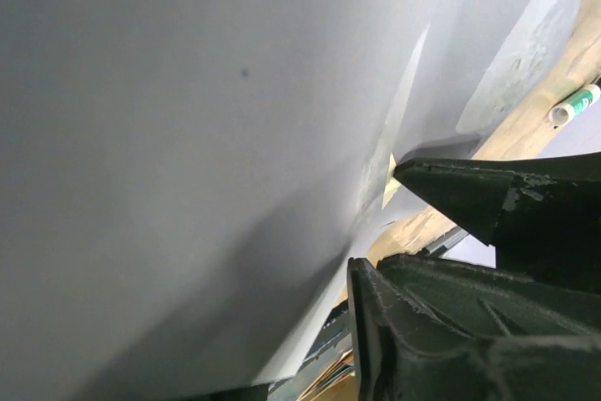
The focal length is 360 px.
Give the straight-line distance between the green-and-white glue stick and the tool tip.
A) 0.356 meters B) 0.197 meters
A)
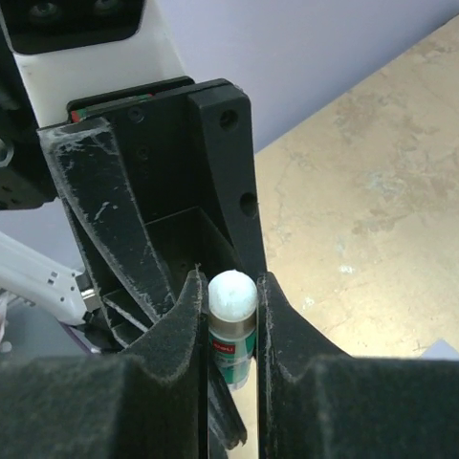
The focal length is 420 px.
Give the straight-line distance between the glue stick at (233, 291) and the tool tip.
0.017 meters.
